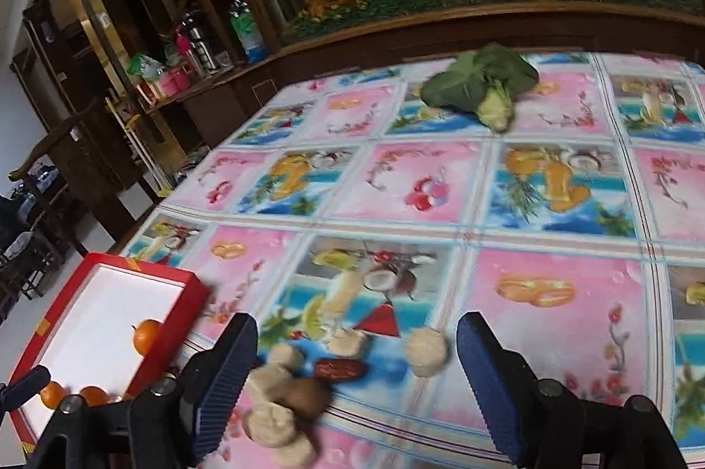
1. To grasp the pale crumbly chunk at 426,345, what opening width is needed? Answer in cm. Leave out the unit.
2.4
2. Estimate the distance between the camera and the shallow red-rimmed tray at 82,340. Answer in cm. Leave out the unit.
29.9
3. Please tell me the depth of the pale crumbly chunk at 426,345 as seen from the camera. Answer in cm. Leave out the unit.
18.3
